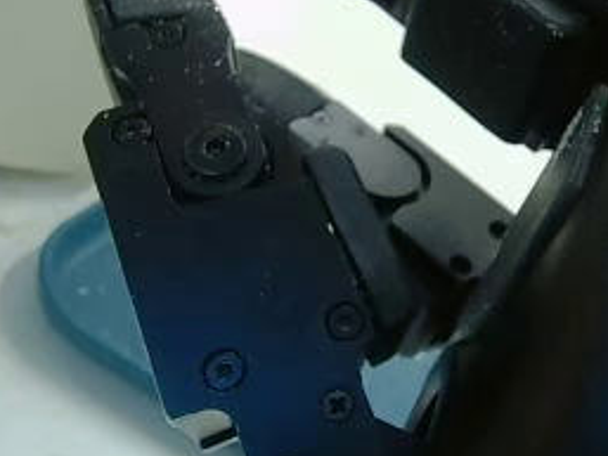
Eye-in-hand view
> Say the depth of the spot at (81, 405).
Approximately 8.3 in.
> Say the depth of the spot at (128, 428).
Approximately 8.4 in.
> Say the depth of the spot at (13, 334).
Approximately 8.7 in.
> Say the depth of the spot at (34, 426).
Approximately 8.0 in.
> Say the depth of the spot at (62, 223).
Approximately 9.7 in.
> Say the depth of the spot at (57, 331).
Approximately 8.9 in.
